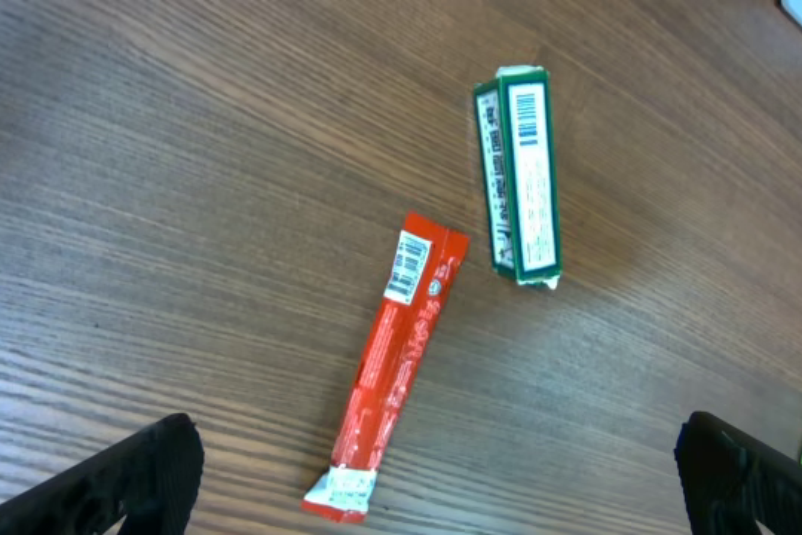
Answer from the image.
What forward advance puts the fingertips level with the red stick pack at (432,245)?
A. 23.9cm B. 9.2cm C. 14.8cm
C
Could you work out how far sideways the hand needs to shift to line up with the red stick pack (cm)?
0.5cm to the left
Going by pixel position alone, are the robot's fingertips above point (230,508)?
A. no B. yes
B
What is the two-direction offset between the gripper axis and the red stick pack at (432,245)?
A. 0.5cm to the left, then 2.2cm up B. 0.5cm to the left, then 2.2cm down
B
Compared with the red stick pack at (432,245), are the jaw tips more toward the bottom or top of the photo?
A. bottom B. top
A
